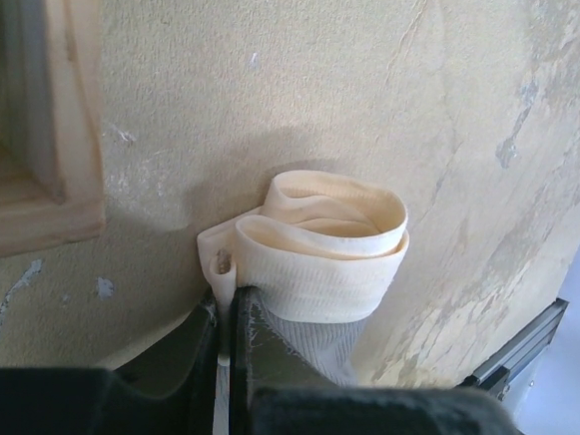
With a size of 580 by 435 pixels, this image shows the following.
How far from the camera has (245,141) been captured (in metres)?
0.139

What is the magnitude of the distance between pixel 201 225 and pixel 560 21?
0.270 metres

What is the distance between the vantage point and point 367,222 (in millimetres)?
152

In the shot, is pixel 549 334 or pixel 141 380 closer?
pixel 141 380

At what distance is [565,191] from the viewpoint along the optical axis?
0.439m

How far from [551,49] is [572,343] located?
530mm

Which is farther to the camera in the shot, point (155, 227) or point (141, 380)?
point (155, 227)

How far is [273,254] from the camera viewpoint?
0.133m

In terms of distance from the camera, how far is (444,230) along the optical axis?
0.899 feet

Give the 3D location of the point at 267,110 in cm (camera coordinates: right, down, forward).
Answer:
(-0.8, -3.5, 14.0)

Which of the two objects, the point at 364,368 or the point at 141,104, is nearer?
the point at 141,104

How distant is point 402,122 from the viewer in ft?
0.647

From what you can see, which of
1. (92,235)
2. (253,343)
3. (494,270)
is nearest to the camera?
(92,235)

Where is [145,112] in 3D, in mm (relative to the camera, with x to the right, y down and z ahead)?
(-39, -28, 112)

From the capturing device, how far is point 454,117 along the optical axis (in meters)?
0.229

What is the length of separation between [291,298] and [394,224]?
0.140 feet

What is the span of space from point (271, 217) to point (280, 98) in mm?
40

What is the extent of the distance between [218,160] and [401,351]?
224 mm

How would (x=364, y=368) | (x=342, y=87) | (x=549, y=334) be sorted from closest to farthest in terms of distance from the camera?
(x=342, y=87)
(x=364, y=368)
(x=549, y=334)

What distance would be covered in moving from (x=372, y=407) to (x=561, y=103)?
371mm

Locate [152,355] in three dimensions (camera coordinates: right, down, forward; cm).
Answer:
(-2.8, 2.8, 8.5)

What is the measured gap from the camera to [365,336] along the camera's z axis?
9.98 inches

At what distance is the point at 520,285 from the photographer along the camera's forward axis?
0.458 meters
